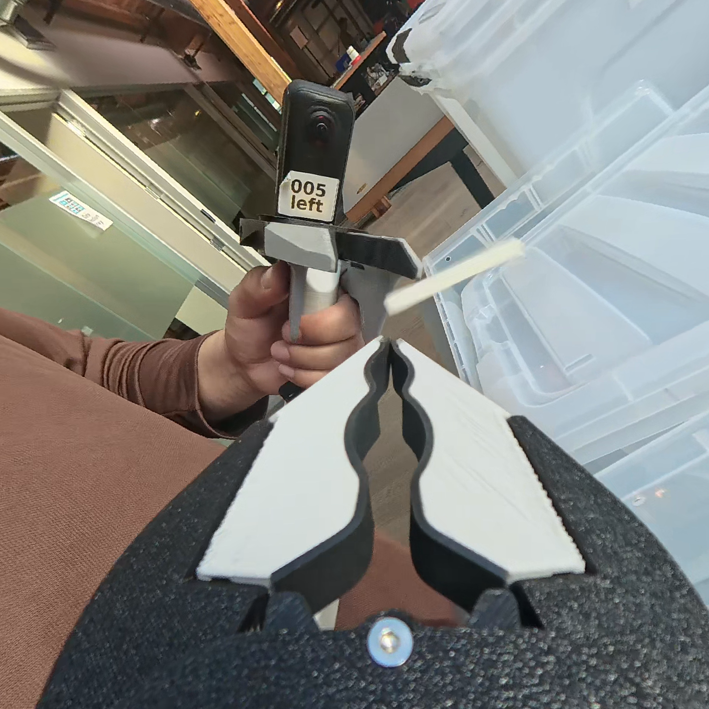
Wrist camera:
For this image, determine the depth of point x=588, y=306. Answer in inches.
12.8 in
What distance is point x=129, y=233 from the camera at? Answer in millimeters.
3005 mm
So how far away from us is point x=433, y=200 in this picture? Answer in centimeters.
337.2 cm
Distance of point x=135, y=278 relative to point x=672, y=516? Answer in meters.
2.997 m
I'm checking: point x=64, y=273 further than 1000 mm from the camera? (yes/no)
Yes
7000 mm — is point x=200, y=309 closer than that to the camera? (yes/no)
Yes
